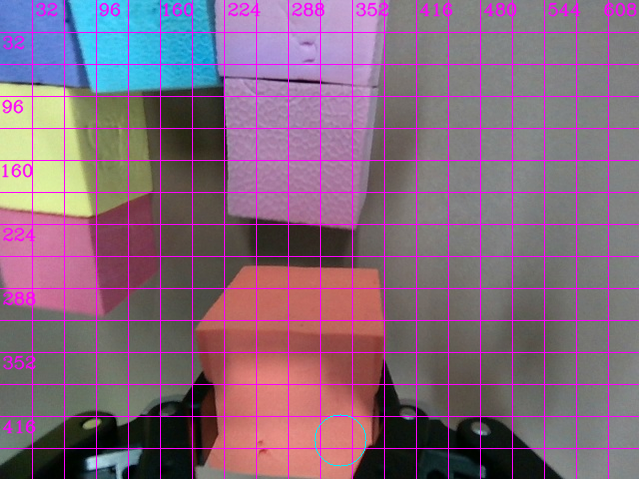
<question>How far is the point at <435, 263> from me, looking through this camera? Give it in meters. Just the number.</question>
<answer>0.234</answer>
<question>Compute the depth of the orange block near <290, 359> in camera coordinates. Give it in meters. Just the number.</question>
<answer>0.128</answer>
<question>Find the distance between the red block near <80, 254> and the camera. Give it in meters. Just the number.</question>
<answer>0.203</answer>
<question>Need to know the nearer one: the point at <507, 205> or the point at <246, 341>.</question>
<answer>point at <246, 341></answer>
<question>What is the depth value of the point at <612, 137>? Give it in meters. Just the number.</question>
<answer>0.193</answer>
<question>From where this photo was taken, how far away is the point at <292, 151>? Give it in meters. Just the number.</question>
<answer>0.162</answer>
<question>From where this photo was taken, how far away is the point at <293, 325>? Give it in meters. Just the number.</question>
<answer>0.128</answer>
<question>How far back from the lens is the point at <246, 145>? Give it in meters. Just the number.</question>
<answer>0.164</answer>
